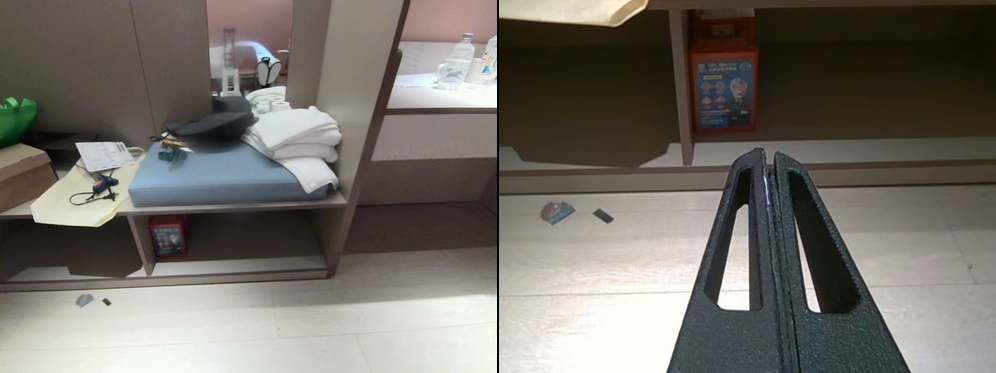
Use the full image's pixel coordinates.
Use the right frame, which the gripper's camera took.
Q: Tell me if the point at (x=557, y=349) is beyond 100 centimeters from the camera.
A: no
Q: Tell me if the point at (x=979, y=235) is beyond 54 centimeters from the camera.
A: yes
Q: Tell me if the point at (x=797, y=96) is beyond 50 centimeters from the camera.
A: yes
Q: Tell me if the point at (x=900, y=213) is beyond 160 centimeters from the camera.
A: no
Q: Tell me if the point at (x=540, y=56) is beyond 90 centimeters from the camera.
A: yes
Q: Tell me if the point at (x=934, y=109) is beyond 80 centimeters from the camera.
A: yes
